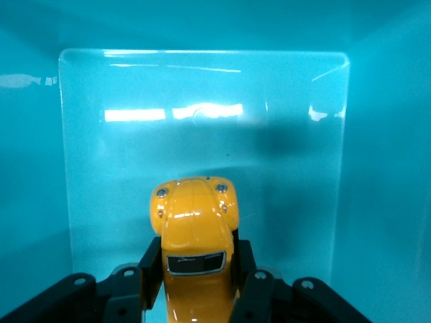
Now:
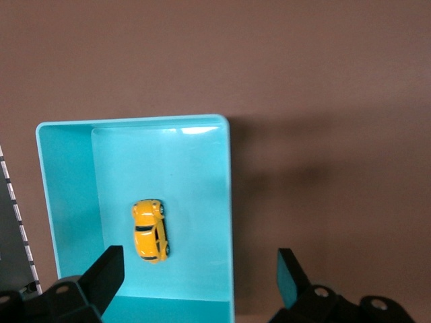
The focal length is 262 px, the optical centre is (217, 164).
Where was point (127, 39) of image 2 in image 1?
out of view
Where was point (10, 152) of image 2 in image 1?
out of view
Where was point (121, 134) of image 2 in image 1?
[126, 65]
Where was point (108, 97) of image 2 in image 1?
out of view
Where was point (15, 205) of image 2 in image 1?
out of view
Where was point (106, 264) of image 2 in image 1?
on the gripper
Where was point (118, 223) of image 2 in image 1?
[107, 249]
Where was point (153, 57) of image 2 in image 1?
out of view
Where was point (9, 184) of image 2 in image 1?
out of view
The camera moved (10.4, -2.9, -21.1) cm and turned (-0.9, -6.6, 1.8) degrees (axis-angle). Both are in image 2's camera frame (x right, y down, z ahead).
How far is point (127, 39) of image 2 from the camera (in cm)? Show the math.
Same point in image 1: out of view, so can't triangulate
Estimated depth ~ 39.2 cm
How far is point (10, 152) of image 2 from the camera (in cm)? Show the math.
Same point in image 1: out of view, so can't triangulate
Estimated depth ~ 44.8 cm
